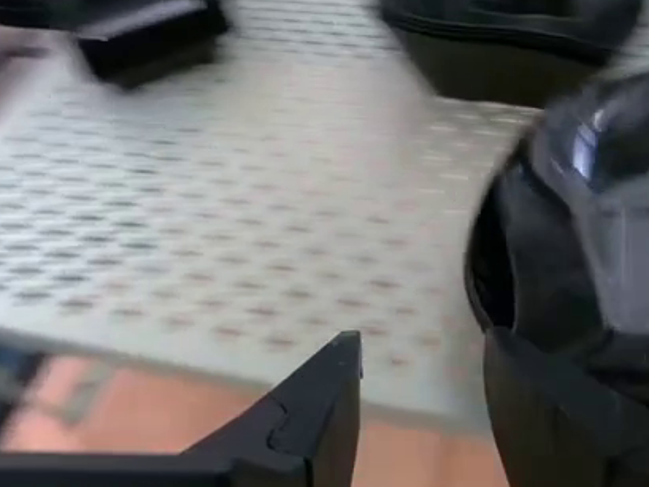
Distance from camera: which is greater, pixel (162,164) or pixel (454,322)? pixel (162,164)
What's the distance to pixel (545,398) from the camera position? 71 millimeters
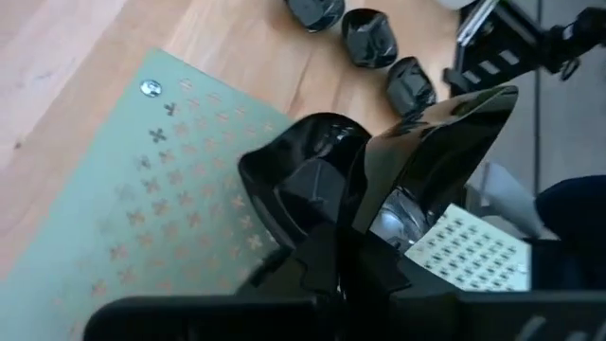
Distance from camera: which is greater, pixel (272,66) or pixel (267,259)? pixel (272,66)
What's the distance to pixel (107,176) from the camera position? 136 millimeters
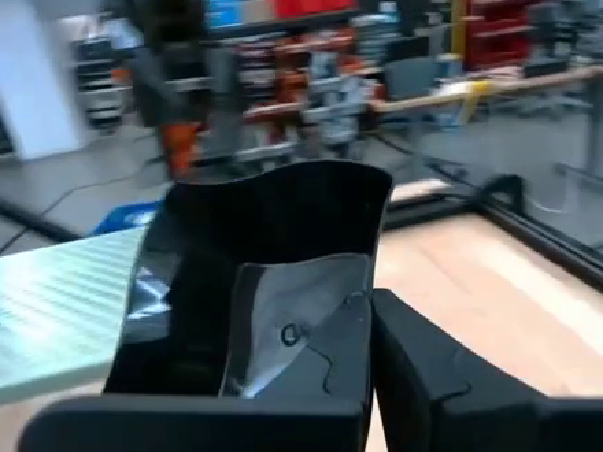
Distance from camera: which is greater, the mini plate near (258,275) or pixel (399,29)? pixel (399,29)
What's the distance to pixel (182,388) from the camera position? 137 millimeters
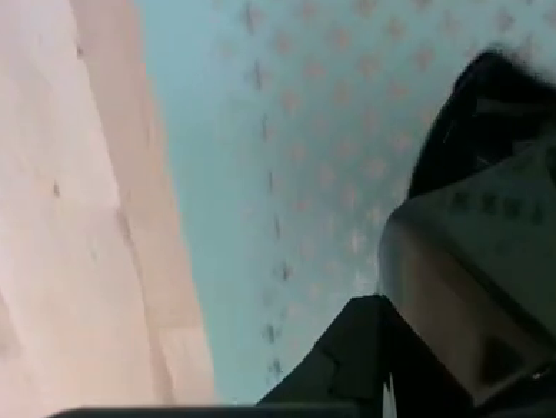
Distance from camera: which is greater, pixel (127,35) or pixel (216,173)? pixel (127,35)
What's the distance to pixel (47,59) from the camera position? 273 millimeters
